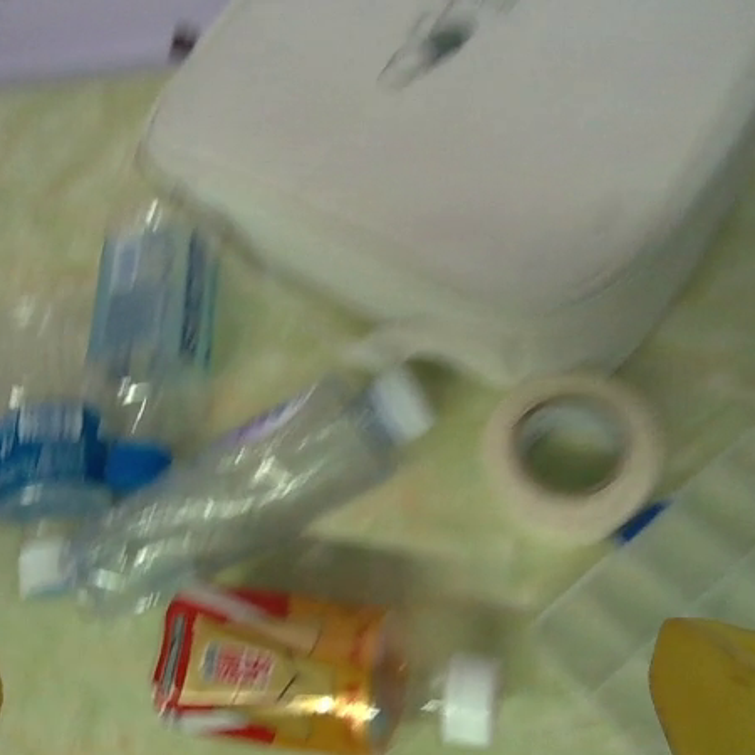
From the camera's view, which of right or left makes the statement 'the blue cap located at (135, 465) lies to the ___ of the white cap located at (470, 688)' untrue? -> right
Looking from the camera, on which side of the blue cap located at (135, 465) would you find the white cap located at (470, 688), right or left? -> right
